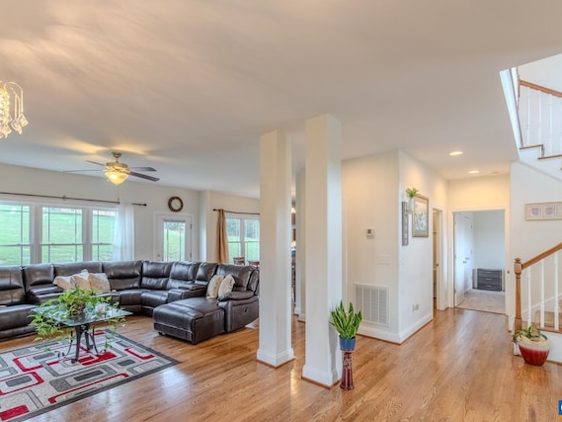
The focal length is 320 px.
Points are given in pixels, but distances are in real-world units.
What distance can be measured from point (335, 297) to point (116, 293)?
14.3 ft

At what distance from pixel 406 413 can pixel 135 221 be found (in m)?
6.58

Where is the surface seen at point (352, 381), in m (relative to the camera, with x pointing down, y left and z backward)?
(1.61, -0.67, -2.97)

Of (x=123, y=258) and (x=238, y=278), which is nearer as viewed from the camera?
(x=238, y=278)

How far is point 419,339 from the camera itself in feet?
14.3

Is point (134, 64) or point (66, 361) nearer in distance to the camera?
point (134, 64)

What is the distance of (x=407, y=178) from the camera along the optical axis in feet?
14.9

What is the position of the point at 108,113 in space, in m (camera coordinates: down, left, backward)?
(-0.95, 1.68, -3.11)

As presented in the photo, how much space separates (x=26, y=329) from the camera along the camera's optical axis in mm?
4545

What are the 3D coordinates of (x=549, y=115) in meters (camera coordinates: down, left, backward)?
(-1.46, -4.10, -4.74)

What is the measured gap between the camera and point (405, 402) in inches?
107

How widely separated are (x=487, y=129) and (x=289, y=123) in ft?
7.22

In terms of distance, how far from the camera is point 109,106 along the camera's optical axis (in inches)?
116

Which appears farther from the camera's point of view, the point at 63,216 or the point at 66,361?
the point at 63,216

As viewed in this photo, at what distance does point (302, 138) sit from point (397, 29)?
2067 mm

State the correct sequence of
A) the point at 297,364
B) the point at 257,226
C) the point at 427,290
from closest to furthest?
1. the point at 297,364
2. the point at 427,290
3. the point at 257,226

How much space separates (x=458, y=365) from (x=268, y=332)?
2160 mm

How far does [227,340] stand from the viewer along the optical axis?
14.2 ft

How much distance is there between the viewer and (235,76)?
7.69ft

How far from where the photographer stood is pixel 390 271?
4302 millimetres

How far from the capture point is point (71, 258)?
251 inches

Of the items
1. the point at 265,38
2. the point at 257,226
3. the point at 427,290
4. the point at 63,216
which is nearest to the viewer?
the point at 265,38

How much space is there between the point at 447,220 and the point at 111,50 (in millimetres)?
6296
